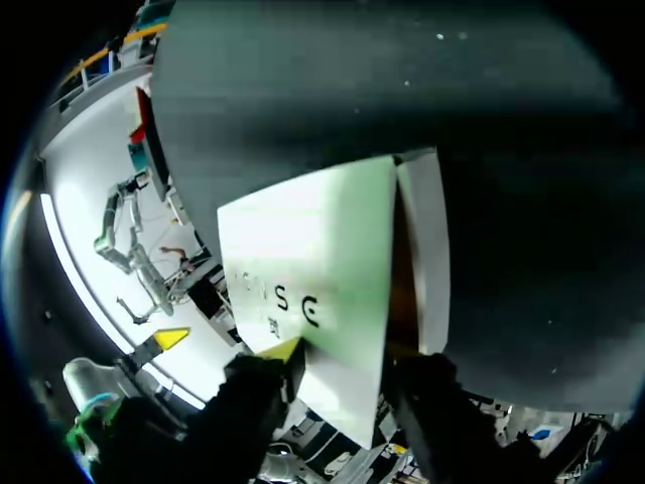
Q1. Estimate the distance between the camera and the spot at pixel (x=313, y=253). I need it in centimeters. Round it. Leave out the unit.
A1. 10

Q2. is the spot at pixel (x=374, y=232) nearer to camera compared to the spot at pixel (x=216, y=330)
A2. yes

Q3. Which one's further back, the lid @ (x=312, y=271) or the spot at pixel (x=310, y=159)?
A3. spot at pixel (x=310, y=159)

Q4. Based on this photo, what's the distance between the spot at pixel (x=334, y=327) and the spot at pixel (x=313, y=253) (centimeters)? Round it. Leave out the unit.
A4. 4

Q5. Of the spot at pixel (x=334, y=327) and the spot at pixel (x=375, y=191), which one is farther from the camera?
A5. spot at pixel (x=334, y=327)

